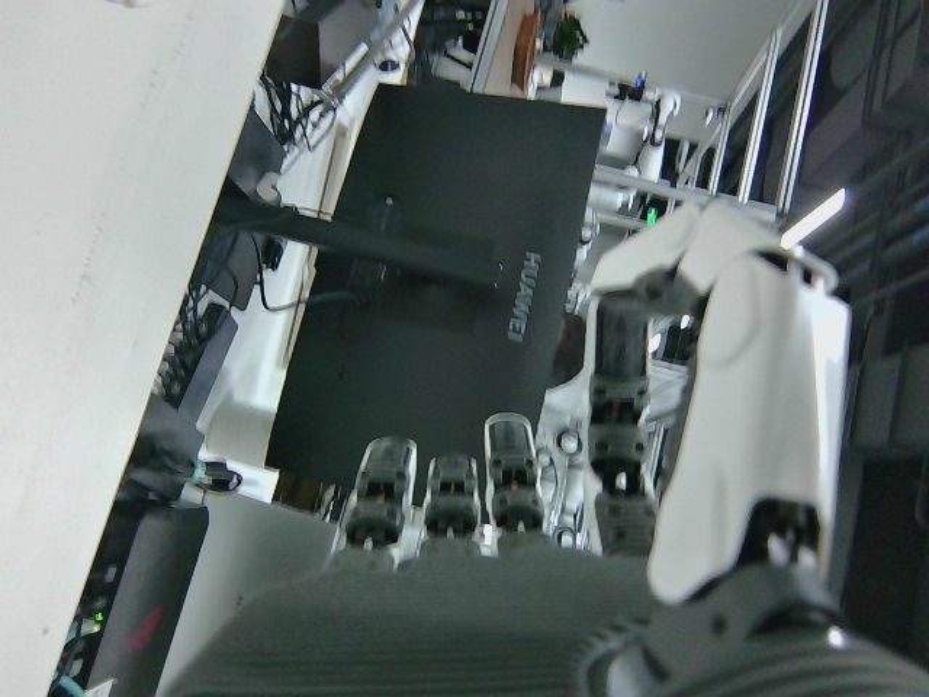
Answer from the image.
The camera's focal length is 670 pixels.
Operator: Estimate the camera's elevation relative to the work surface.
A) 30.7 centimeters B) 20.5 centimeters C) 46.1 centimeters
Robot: A) 30.7 centimeters
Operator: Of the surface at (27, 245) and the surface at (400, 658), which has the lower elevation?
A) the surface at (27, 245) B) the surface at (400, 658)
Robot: A) the surface at (27, 245)
